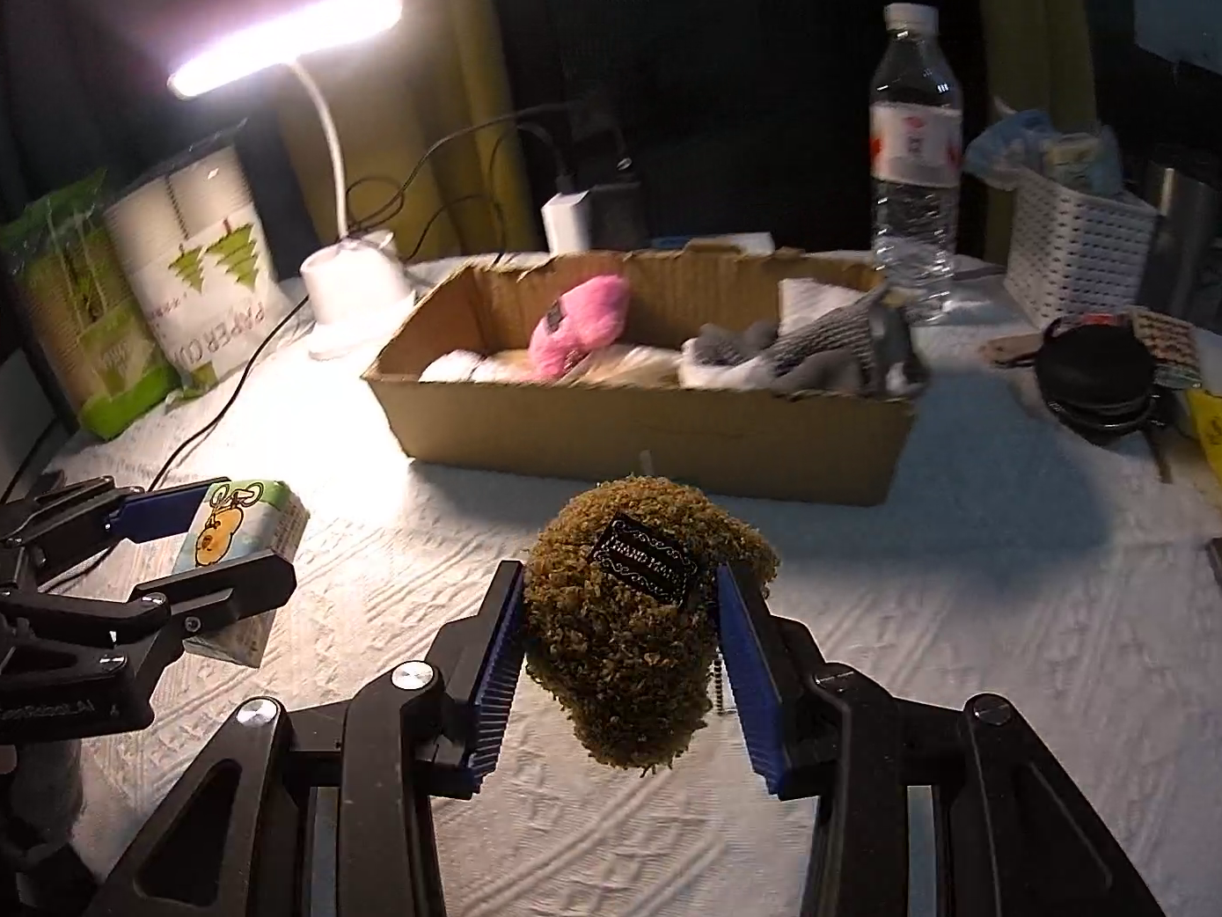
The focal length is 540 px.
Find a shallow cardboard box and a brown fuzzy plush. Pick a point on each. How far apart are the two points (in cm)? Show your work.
Shallow cardboard box: pixel (822, 449), depth ≈ 20.9 cm
Brown fuzzy plush: pixel (626, 660), depth ≈ 10.8 cm
Offset across the image ≈ 9.0 cm
Depth offset = 20.9 − 10.8 = 10.1 cm
Total distance = √(offset across the image² + depth offset²) = √(9.0² + 10.1²) = 13.5 cm
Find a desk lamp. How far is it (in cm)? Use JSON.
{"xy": [357, 286], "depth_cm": 42.8}
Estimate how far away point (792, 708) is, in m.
0.07
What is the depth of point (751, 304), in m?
0.30
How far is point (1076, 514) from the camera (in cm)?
19.5
